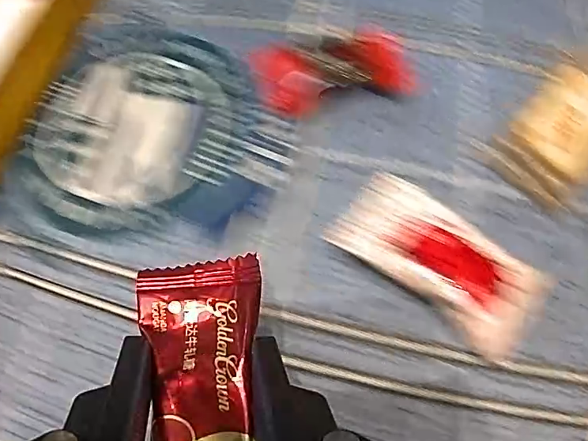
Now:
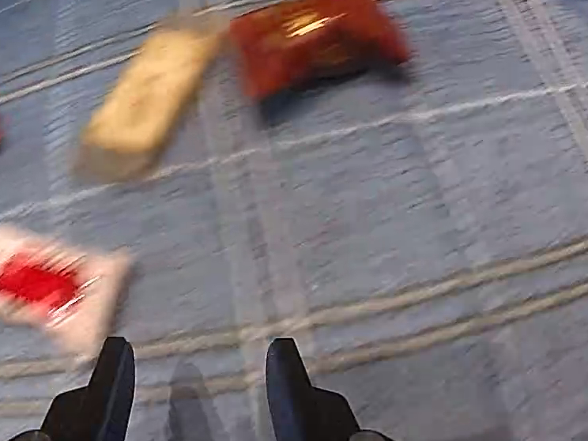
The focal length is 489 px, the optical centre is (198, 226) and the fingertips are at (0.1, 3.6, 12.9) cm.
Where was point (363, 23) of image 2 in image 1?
out of view
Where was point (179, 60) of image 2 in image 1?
out of view
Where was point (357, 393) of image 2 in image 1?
out of view
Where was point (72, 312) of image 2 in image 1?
[484, 308]
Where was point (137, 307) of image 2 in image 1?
[534, 327]
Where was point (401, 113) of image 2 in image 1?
out of view
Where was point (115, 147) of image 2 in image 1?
[545, 162]
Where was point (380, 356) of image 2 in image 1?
out of view
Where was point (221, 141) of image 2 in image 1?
out of view
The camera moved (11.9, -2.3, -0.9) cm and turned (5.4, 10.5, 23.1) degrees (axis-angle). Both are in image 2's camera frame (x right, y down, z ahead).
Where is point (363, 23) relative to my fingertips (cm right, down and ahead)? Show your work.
Match in image 1: out of view, so can't triangulate
Estimated depth ≈ 16.0 cm
Right of the camera ≈ 6.0 cm
Down from the camera ≈ -7.4 cm
Offset = (right, down, depth) - fingertips = (6.0, -7.4, 16.0) - (0.1, 3.6, 12.9) = (5.9, -11.0, 3.1) cm
Would closing now pinch that exact spot? no
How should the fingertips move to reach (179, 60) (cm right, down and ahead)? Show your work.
Match in image 1: out of view, so can't triangulate
Estimated depth ≈ 19.8 cm
Right of the camera ≈ -0.8 cm
Down from the camera ≈ -7.0 cm
Offset = (right, down, depth) - fingertips = (-0.8, -7.0, 19.8) - (0.1, 3.6, 12.9) = (-0.9, -10.6, 6.9) cm
Would closing now pinch that exact spot? no
